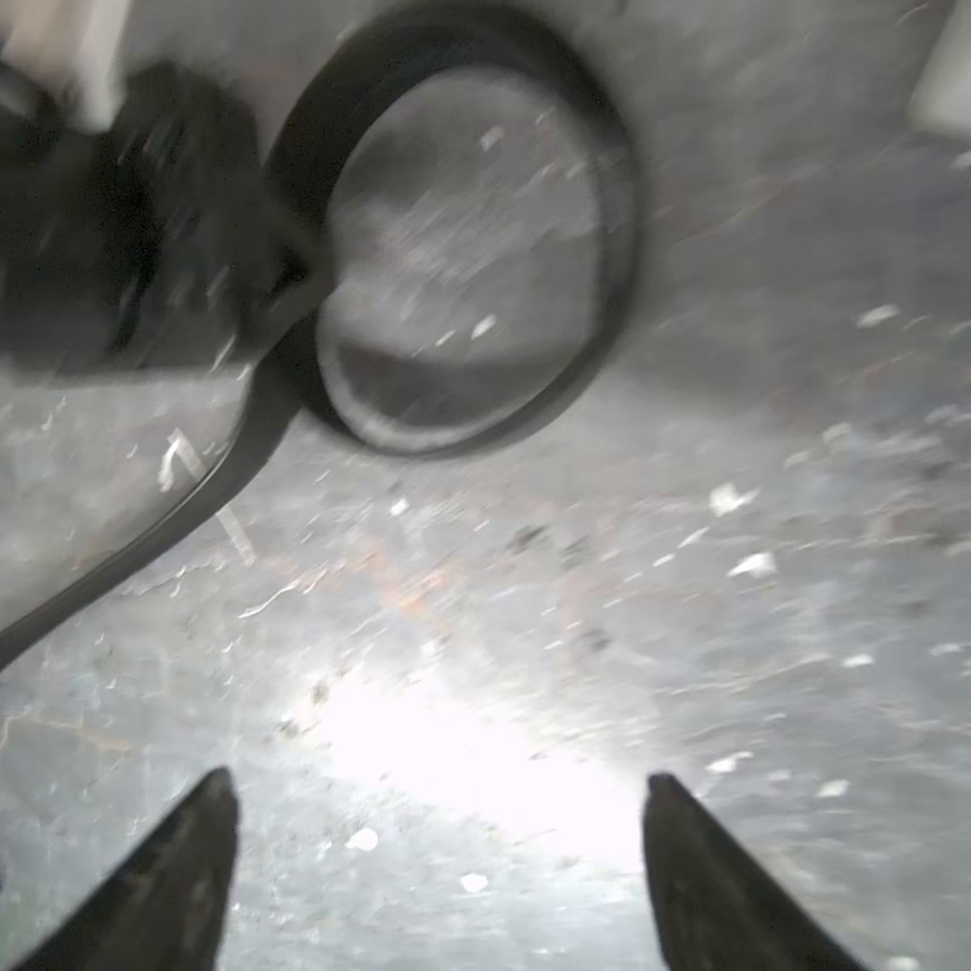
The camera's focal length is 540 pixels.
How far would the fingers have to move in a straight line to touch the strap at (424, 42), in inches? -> Estimated at 9.8 in.
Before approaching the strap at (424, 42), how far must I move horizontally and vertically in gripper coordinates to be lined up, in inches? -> You'd move 0.5 in left and 5.5 in up.
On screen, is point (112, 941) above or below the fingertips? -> Point (112, 941) appears below the fingertips in the image.
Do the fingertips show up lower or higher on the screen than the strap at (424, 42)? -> The fingertips are lower in the shot.
